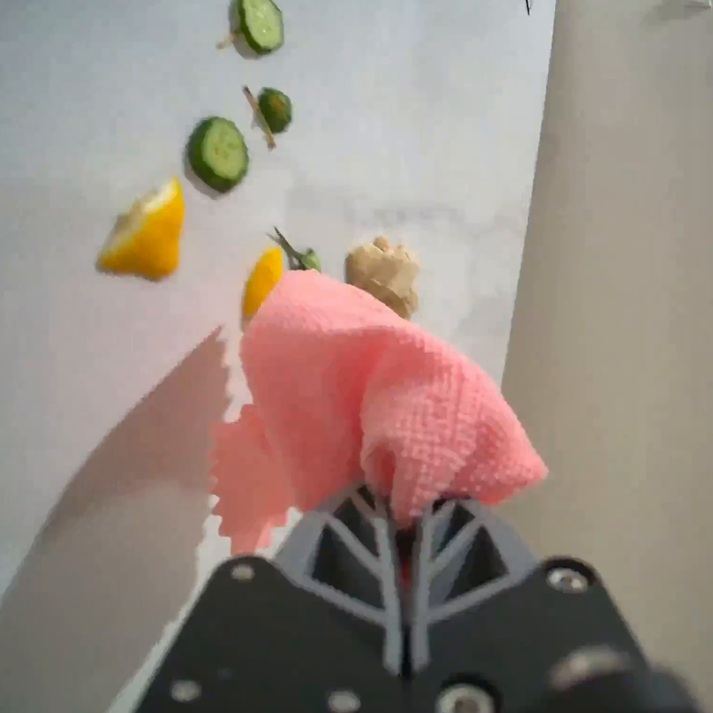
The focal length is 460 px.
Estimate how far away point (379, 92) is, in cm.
29.4
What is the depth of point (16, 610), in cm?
11.6
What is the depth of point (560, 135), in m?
1.102
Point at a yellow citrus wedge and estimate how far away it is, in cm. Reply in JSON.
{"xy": [144, 243], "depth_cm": 14.6}
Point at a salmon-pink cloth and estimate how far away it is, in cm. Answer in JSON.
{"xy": [358, 396], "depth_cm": 11.8}
